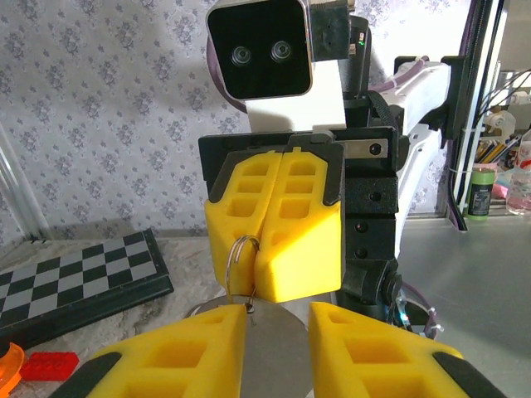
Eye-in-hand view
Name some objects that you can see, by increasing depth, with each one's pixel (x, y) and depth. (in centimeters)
- orange plastic object: [299, 254]; 10.2 cm
- orange plastic object: [241, 211]; 12.2 cm
- red plastic brick: [40, 366]; 44.8 cm
- black and white checkerboard: [41, 302]; 52.9 cm

